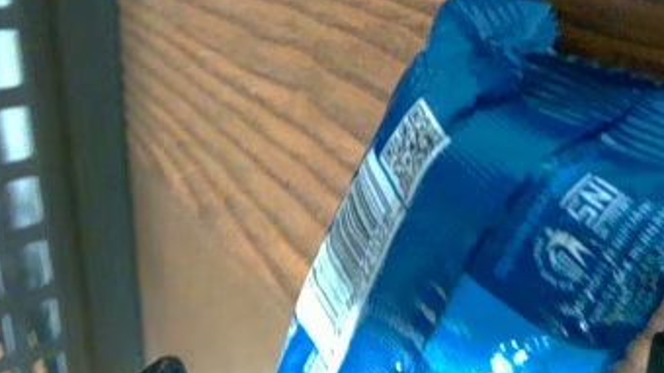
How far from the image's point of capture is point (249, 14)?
0.635ft

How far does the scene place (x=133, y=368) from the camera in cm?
40.8

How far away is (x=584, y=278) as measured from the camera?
6.9 centimetres

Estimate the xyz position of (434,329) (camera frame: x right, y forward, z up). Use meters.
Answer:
(0.014, 0.086, -0.019)

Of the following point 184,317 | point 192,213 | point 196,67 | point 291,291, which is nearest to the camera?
point 291,291

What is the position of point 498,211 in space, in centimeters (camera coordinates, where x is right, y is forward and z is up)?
(2.0, 7.5, -0.3)

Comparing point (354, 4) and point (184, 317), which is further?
point (184, 317)

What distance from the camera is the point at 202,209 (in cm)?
26.2

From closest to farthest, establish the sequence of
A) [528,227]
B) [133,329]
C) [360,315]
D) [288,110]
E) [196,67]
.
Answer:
[528,227], [360,315], [288,110], [196,67], [133,329]

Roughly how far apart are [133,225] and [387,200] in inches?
11.80

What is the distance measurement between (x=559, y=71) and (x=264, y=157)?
0.429 ft

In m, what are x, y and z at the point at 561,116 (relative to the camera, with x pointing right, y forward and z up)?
(0.028, 0.076, 0.009)

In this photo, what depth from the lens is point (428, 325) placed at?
86 mm

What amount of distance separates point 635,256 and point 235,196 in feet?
0.583

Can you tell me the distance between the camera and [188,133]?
26.2 cm

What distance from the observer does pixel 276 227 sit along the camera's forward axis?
20.5 centimetres

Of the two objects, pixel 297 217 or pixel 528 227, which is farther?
pixel 297 217

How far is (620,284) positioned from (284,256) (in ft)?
0.473

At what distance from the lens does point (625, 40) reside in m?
0.087

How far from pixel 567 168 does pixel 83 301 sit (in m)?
0.344

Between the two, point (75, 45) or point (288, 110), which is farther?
point (75, 45)

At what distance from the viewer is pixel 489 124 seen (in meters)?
0.080
